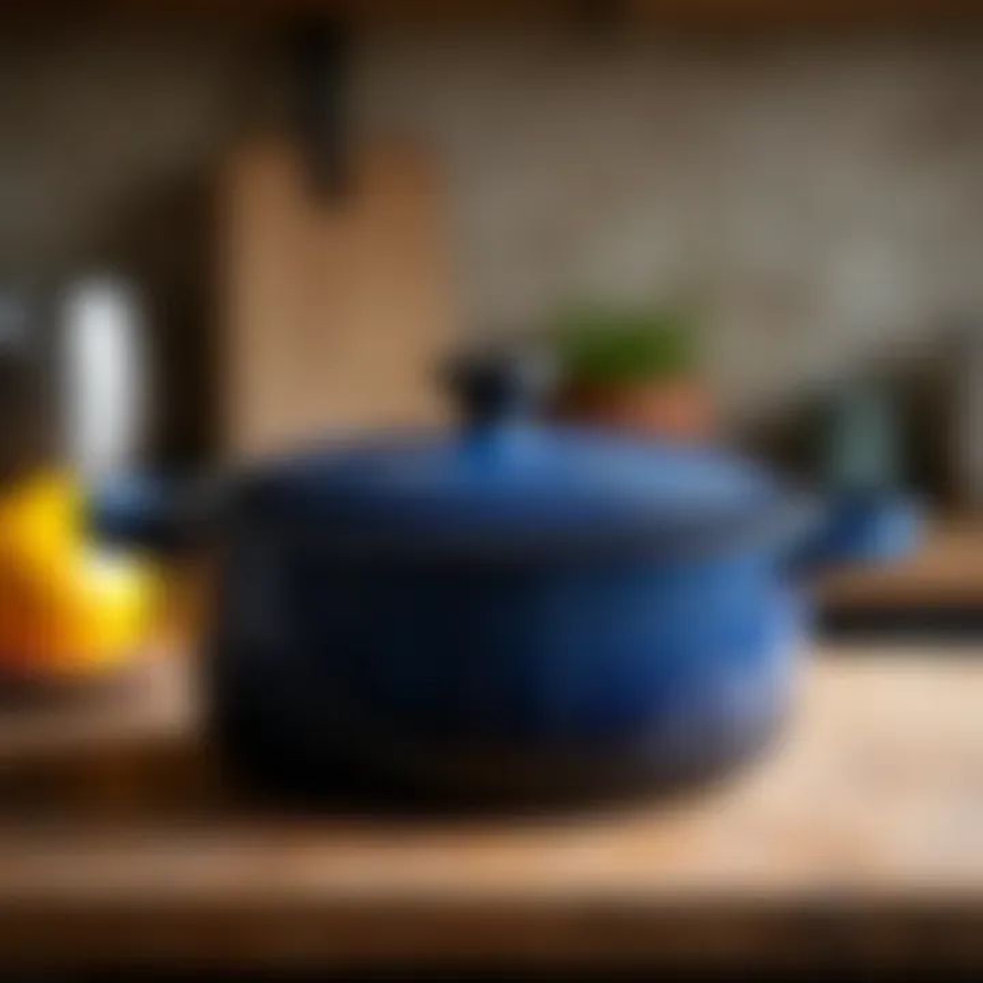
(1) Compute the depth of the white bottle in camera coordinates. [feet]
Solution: approx. 7.5 feet
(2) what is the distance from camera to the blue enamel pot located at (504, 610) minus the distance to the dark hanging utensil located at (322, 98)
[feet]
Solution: approx. -3.3 feet
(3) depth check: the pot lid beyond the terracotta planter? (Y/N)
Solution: N
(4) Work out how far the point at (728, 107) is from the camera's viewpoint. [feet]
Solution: approx. 8.2 feet
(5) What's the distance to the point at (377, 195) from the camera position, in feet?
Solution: approx. 8.1 feet
